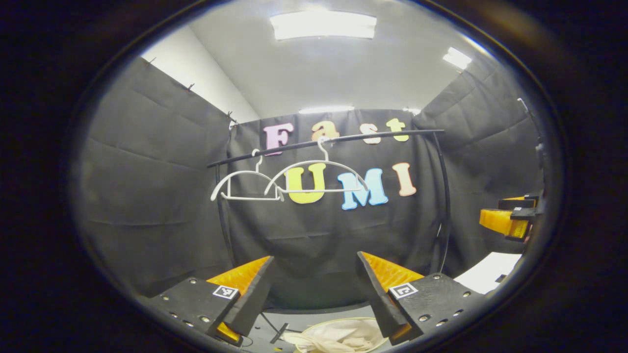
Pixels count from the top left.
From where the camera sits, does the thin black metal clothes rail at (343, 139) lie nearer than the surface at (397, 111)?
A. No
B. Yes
B. Yes
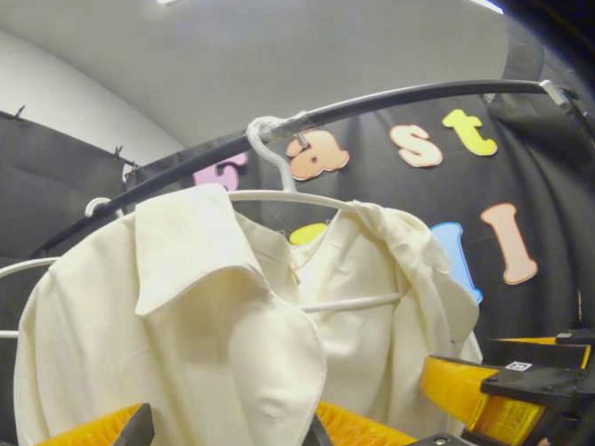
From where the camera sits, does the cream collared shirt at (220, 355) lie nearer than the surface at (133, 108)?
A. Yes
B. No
A. Yes
